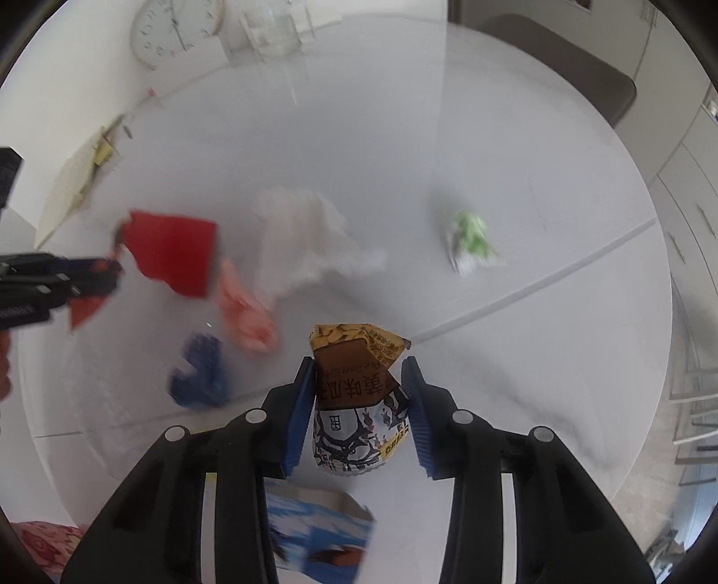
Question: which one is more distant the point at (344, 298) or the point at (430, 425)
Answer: point at (344, 298)

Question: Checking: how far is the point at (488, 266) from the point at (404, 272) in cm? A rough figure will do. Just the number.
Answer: 6

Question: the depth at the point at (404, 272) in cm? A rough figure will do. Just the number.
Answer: 18

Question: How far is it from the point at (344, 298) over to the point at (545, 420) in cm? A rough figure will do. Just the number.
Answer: 16

